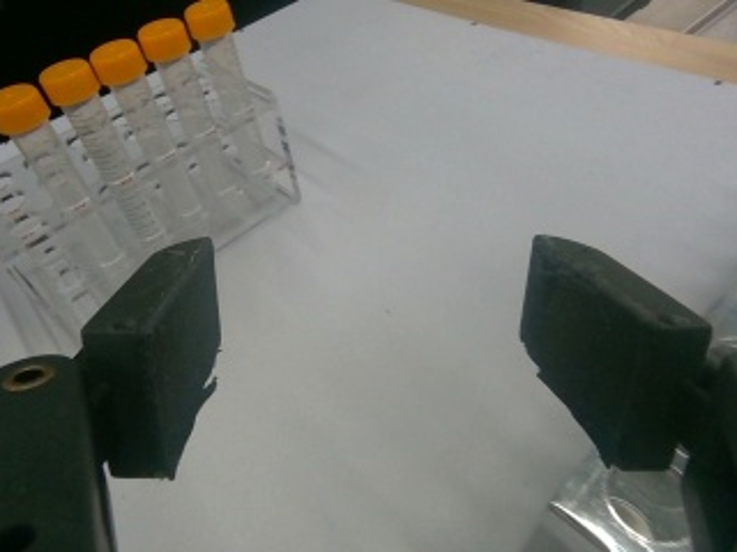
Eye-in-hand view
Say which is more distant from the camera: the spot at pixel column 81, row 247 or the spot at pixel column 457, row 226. the spot at pixel column 457, row 226
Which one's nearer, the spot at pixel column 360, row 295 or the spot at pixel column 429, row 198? the spot at pixel column 360, row 295
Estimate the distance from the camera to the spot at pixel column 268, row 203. 30.0 centimetres
